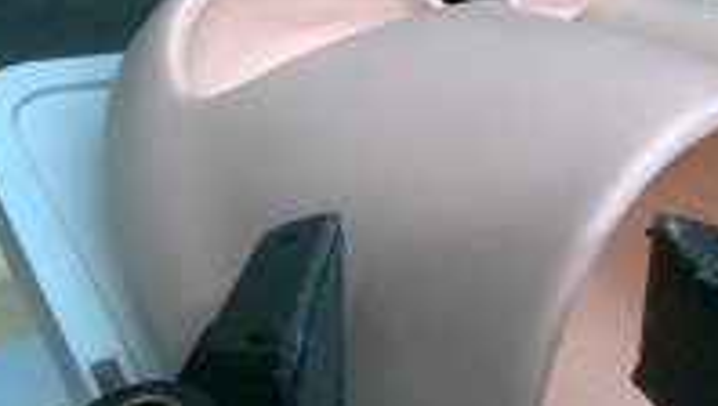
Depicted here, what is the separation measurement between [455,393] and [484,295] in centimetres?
1.3

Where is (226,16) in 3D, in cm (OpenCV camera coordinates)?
(-2.9, -4.1, 17.8)

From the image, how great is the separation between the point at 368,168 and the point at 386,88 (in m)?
0.017

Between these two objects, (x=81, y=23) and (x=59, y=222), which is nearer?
(x=59, y=222)

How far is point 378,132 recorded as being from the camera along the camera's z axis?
12.4 centimetres

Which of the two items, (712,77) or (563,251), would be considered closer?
(563,251)

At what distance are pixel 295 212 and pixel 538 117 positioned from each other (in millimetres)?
38

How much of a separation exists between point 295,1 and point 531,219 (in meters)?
0.112

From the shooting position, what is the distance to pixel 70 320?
14.8 centimetres

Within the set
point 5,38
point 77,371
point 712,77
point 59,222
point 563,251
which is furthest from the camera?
point 5,38

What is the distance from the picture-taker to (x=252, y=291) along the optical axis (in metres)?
0.081

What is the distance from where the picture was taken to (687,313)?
0.281 feet

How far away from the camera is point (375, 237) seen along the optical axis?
10.5 cm

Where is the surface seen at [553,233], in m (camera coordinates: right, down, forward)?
(0.024, 0.004, 0.097)

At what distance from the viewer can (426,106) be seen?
12.3 centimetres

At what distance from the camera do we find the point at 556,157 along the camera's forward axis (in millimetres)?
104

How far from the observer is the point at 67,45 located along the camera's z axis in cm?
152.5

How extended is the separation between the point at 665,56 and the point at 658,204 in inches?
1.71

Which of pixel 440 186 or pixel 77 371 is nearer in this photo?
pixel 440 186

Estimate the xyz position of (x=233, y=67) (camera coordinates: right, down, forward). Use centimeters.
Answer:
(-2.7, -2.9, 17.5)

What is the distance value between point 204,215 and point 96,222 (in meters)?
0.039

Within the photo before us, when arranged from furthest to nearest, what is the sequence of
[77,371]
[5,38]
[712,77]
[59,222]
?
[5,38] > [59,222] > [77,371] > [712,77]

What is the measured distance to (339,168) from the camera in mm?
123
